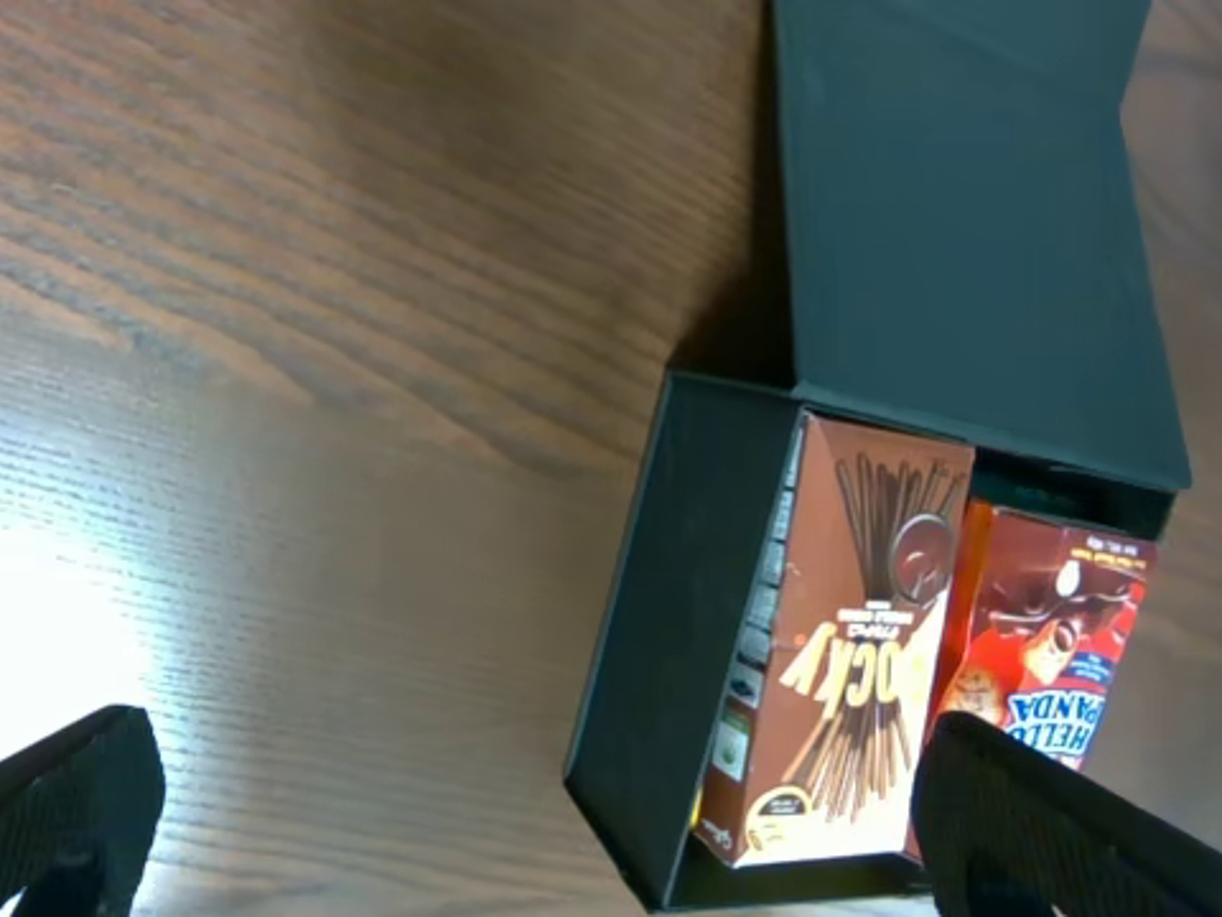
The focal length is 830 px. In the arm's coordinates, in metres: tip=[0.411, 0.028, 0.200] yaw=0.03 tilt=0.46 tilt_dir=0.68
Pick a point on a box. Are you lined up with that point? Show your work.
Box: at (815, 747)
Spot straight below the gripper: (308, 449)
Offset right in the picture ≈ 0.149 m
Offset up in the picture ≈ -0.094 m
Picture right, in the arm's axes = (cos(yaw), sin(yaw)) = (cos(0.03), sin(0.03)) = (1.000, 0.030)
Picture up, in the arm's axes = (-sin(yaw), cos(yaw)) = (-0.030, 1.000)
Move = offset right * picture right + offset up * picture up = 0.149 * (1.000, 0.030) + (-0.094) * (-0.030, 1.000) = (0.152, -0.090) m
New position = tip + move = (0.411, 0.028) + (0.152, -0.090) = (0.563, -0.062) m
Length of the move = sqrt(0.152^2 + (-0.090)^2) = 0.177 m
Lined up (within 0.02 m)? 0.177 >= 0.02, so no
